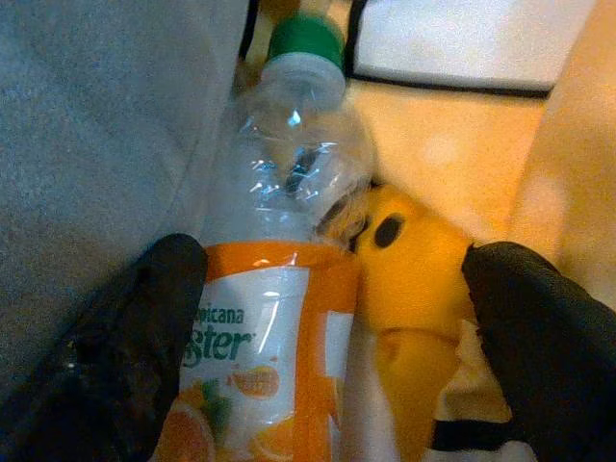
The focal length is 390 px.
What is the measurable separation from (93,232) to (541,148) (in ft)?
0.368

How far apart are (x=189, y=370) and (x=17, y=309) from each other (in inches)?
1.83

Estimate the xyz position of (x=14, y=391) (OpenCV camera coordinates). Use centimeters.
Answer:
(-4.8, 2.7, 6.3)

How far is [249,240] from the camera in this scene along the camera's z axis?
0.112 meters

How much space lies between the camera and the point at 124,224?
0.271ft

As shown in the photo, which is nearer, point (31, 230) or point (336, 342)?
point (31, 230)

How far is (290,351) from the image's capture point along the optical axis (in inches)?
4.04

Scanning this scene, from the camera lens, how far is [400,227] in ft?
0.419

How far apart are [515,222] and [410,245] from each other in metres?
0.031

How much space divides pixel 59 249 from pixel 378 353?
0.092 m

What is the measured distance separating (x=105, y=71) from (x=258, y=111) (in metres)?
0.057

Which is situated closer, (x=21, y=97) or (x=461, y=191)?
(x=21, y=97)

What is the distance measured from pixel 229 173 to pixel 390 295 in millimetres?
63

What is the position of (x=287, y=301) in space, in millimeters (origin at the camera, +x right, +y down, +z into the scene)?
(-6, 20, 107)

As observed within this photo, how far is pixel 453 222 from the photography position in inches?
4.61

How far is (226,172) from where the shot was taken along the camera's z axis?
0.121 m

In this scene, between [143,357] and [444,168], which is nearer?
[143,357]

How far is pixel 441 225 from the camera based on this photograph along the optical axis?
0.119m

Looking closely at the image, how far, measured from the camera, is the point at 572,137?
0.098 metres

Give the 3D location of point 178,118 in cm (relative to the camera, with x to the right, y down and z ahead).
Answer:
(-3.3, -2.7, 9.6)

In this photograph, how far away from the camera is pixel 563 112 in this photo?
10.2 centimetres
